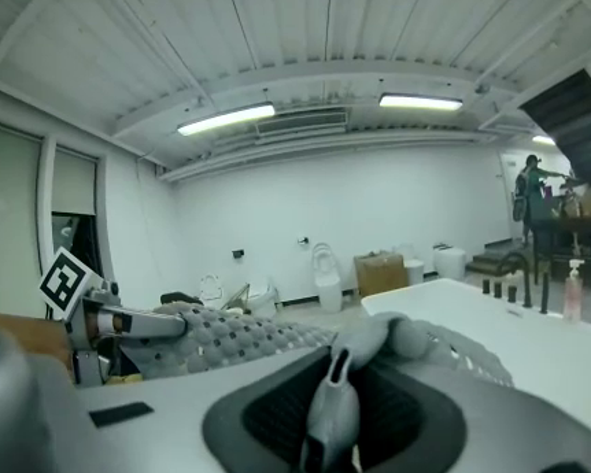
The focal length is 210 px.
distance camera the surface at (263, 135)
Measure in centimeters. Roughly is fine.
298 centimeters or so.

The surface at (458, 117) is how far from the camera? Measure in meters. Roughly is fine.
That's 2.79 meters.

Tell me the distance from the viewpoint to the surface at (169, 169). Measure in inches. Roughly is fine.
Looks like 142 inches.

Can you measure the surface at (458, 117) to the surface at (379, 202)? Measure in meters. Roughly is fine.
My estimate is 2.29 meters.

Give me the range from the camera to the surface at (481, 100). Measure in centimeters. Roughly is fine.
Roughly 219 centimeters.

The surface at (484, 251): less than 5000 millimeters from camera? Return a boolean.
true

